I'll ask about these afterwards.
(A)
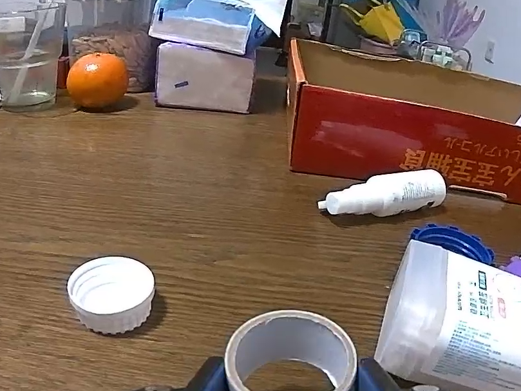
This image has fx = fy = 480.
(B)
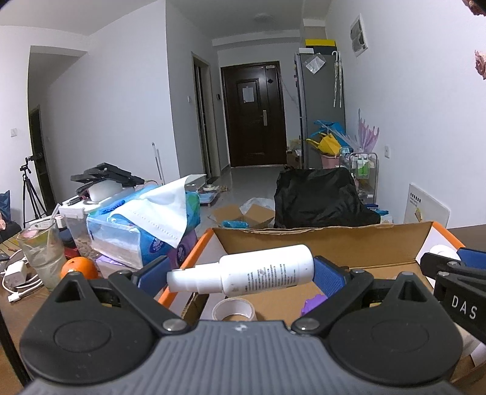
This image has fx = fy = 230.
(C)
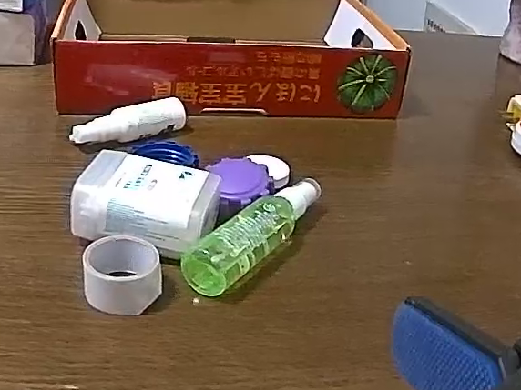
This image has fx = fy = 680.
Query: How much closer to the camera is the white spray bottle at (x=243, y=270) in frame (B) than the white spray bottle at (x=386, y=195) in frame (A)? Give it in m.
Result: 0.187 meters
